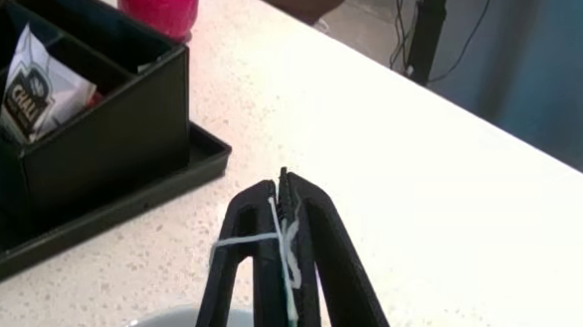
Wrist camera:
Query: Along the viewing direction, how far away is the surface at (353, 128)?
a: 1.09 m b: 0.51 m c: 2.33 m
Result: b
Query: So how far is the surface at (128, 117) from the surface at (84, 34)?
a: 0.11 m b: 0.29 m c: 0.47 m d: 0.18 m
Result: a
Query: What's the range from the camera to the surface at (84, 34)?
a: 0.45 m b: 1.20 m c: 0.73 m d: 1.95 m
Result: a
